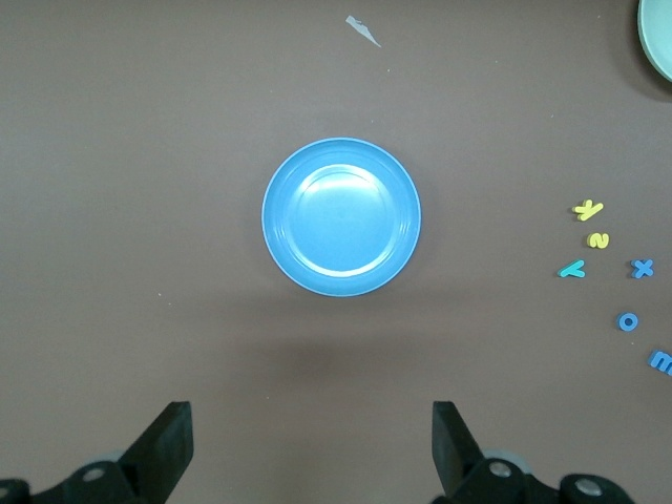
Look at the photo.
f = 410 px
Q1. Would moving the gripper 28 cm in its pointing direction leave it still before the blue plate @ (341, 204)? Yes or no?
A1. Yes.

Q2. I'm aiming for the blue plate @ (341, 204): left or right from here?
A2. Right.

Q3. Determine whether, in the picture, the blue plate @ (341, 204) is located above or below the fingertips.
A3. Above.

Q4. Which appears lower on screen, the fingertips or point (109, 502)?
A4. Point (109, 502).

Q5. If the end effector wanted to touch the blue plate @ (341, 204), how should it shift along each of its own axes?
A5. 1.3 cm to the right, 9.7 cm up, 36.6 cm forward.

